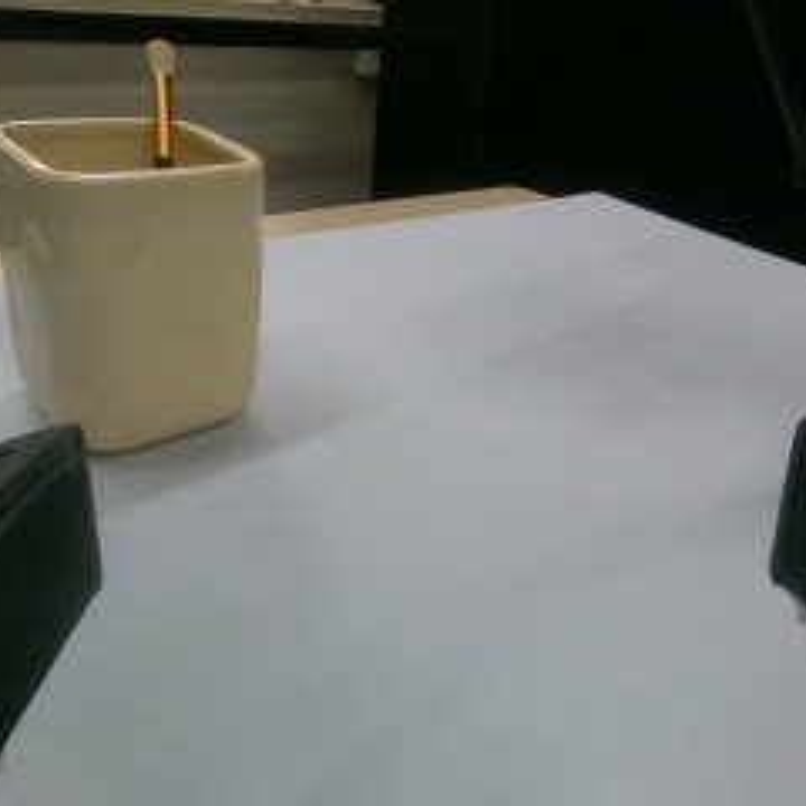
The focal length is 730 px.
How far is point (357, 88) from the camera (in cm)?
182.8
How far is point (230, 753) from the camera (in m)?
0.186
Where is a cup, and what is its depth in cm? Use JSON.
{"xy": [129, 236], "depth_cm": 23.7}
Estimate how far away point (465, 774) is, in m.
0.188
